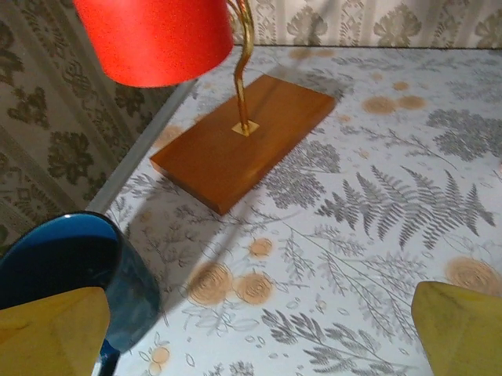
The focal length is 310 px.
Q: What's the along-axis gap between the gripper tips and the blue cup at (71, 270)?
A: 114 mm more.
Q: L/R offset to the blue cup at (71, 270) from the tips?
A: Something like 144 mm left.
